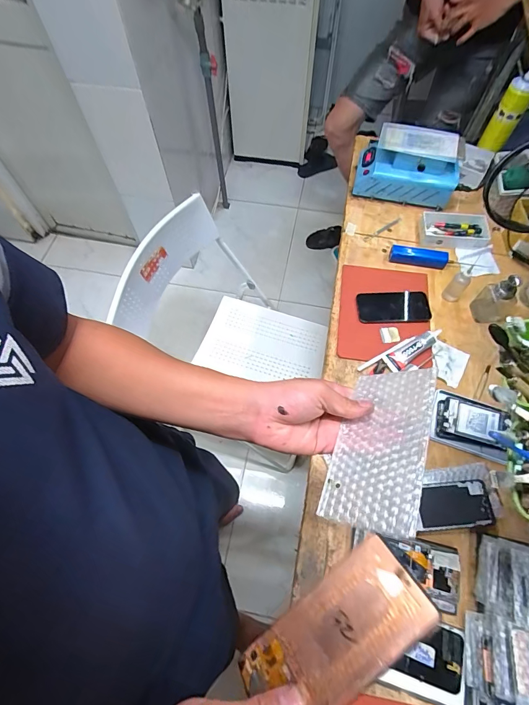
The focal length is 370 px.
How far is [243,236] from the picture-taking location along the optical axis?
1.727m

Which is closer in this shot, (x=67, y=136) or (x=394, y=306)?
(x=394, y=306)

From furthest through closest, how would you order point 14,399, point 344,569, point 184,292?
1. point 184,292
2. point 344,569
3. point 14,399

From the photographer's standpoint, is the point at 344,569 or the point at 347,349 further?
the point at 347,349

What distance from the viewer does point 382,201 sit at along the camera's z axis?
0.959m

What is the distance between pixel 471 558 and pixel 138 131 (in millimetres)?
1391

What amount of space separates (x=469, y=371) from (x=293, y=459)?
0.747m

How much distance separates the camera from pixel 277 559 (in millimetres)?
1232

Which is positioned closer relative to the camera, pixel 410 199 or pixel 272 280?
pixel 410 199

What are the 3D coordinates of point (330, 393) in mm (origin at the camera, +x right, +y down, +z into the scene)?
(66, 41, 367)

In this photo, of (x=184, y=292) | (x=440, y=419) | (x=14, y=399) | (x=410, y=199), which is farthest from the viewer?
(x=184, y=292)

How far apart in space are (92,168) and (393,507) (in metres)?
1.483

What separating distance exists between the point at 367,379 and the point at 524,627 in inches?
16.00

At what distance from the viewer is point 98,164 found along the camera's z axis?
130.0 centimetres

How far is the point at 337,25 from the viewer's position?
170.1 cm

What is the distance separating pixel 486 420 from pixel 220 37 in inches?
71.13

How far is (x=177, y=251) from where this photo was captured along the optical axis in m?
0.881

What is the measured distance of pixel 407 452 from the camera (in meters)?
0.335

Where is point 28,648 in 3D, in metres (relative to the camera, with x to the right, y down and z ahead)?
(-0.147, 0.185, 0.229)

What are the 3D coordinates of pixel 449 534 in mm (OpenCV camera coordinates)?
(313, 308, 621)

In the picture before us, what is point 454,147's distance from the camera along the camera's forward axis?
33.33 inches

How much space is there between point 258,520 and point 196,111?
1608 millimetres

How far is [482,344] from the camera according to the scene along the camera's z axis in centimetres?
79.8
